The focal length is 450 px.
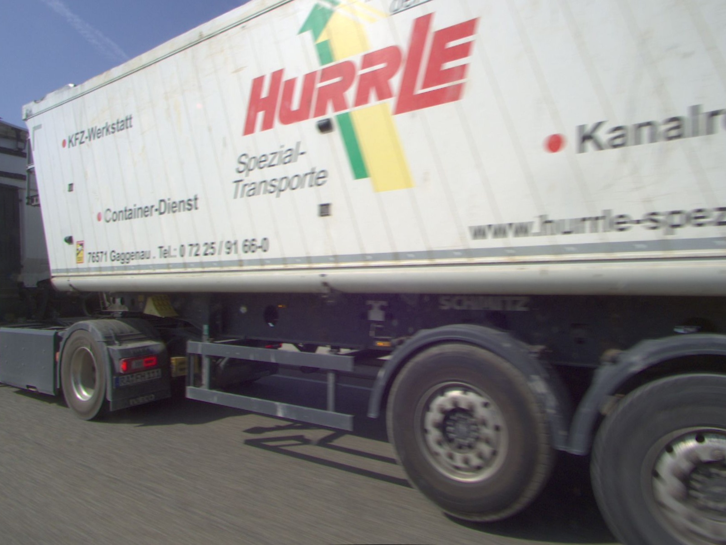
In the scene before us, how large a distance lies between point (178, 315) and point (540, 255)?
4.75m

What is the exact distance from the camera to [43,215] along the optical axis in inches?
263

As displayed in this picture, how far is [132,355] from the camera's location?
463cm

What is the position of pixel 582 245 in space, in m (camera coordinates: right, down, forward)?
(1.12, -0.13, 2.23)

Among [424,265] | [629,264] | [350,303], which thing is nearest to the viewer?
[629,264]

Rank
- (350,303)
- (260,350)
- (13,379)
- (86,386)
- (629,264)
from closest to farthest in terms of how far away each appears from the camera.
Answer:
(629,264)
(350,303)
(260,350)
(86,386)
(13,379)

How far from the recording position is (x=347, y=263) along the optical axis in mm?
3137

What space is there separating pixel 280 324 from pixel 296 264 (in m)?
0.95

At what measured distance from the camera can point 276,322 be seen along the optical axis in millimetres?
4231

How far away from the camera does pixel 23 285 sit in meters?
6.48

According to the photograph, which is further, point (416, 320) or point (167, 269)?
point (167, 269)

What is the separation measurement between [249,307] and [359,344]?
4.75ft

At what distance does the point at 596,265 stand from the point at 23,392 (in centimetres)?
759

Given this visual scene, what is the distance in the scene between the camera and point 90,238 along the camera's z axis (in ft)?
16.9

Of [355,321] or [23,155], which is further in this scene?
[23,155]

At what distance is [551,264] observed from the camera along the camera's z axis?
104 inches

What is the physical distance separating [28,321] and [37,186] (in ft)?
6.15

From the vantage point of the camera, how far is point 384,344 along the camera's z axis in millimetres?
3550

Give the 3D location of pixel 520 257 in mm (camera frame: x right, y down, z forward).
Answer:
(858, -79, 2387)

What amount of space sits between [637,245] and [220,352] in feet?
14.4

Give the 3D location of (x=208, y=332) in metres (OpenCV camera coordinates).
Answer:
(-2.15, 0.81, 6.26)

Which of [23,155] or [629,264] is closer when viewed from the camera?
[629,264]

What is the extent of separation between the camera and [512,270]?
115 inches
